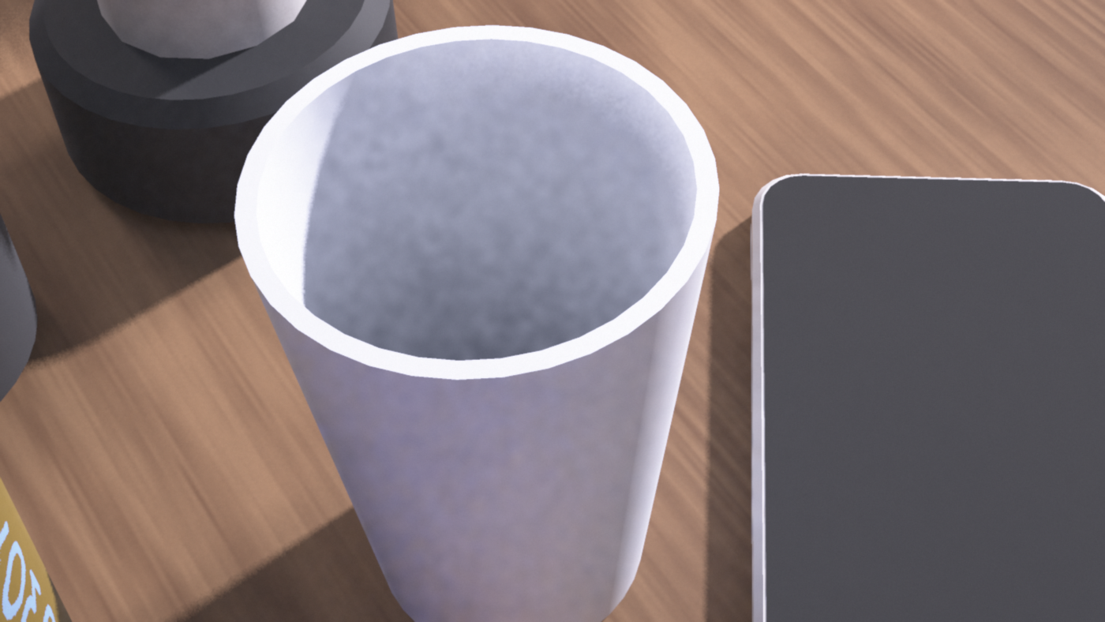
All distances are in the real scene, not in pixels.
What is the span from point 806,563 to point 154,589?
0.375 ft

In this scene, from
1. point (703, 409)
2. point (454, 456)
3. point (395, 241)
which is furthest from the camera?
point (703, 409)

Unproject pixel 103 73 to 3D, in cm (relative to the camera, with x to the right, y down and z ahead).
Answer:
(-8.8, -4.7, 34.2)

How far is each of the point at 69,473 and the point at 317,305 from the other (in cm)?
8.4

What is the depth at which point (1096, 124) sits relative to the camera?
1.224ft

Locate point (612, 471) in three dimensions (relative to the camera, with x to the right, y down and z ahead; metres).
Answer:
(0.009, 0.023, 0.255)

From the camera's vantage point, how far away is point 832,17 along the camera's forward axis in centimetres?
39.8

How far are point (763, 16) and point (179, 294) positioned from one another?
5.78 inches

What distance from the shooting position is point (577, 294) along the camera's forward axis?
0.961 ft

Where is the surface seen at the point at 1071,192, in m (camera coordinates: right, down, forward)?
(0.104, -0.024, 0.349)

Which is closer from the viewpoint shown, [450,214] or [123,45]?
[450,214]

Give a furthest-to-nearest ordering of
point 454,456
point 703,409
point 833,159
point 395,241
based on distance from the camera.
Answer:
point 833,159
point 703,409
point 395,241
point 454,456

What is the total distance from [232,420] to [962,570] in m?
0.14

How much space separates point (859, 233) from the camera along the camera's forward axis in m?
0.34

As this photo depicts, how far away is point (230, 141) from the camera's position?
0.34 m

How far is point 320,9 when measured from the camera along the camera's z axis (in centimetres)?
35.2

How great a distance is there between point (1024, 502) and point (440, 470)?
0.12m

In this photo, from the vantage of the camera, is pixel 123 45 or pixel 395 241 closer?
pixel 395 241

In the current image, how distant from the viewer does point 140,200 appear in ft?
1.17

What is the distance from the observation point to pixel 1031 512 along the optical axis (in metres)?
0.30

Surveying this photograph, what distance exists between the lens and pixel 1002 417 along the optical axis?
315 mm
